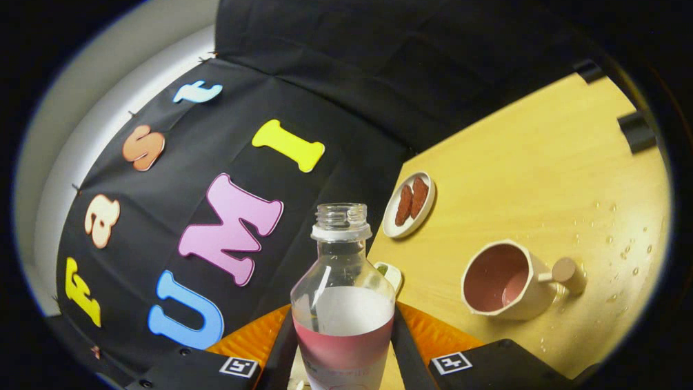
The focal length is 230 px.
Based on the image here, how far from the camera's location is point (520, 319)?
0.158 metres

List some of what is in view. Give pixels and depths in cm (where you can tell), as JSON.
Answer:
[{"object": "wooden table", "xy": [540, 164]}, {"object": "small white round coaster", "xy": [409, 205], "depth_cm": 61.3}, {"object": "cream cup", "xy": [505, 281]}, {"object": "clear plastic bottle", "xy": [343, 301]}]

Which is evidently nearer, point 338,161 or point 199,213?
point 199,213

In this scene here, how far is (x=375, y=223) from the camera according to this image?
0.828 m

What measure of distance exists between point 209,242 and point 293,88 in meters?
0.893

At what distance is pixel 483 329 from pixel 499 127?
0.494 meters

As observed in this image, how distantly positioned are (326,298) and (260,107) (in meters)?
1.026

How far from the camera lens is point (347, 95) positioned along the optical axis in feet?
3.179

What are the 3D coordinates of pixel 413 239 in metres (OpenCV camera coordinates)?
(0.163, 0.122, 0.521)

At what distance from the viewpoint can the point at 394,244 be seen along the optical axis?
0.588 meters

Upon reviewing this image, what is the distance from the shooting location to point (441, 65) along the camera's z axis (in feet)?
2.318

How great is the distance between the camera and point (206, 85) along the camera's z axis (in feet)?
2.884

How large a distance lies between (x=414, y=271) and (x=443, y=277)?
3.62 inches

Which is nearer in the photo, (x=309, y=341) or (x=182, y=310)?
(x=309, y=341)

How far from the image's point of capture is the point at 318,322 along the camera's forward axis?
0.310 ft

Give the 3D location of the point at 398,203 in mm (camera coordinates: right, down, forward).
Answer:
(165, 31, 710)

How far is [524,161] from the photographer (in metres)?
0.310

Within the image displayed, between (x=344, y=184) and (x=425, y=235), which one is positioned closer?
(x=425, y=235)
